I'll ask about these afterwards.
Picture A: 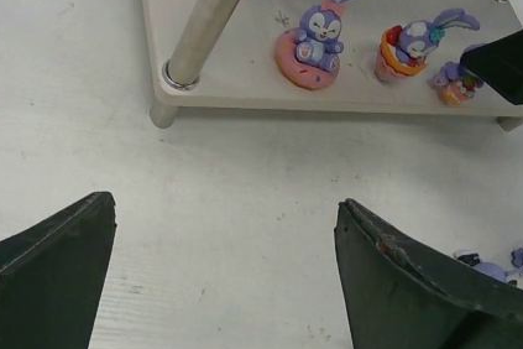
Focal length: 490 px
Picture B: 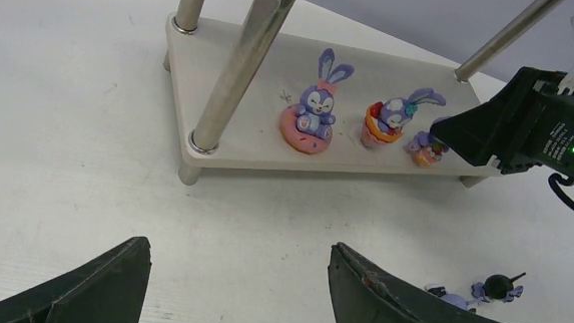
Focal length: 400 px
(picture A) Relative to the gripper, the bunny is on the right.
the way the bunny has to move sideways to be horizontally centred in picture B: left.
